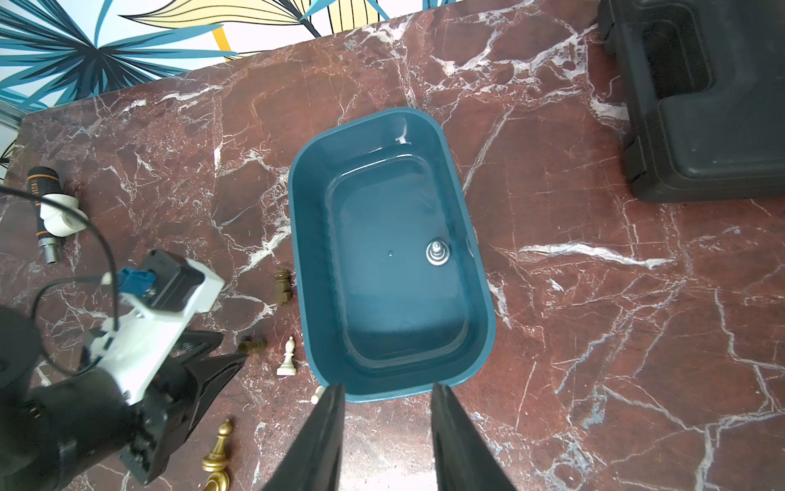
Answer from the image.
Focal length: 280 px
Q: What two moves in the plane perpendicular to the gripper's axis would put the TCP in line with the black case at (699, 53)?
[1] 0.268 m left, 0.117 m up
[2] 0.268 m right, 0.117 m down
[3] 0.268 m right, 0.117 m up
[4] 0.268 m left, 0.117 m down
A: 3
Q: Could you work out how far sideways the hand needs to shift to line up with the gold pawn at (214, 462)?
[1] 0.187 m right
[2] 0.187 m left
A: 2
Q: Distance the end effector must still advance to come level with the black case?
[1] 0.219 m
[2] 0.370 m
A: 1
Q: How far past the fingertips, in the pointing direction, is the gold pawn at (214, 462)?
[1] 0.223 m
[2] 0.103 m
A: 2
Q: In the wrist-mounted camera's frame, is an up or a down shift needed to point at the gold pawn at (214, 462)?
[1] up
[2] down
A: 2
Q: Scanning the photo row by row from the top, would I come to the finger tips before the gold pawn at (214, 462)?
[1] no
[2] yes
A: 2
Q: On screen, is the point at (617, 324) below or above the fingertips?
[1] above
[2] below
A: 1
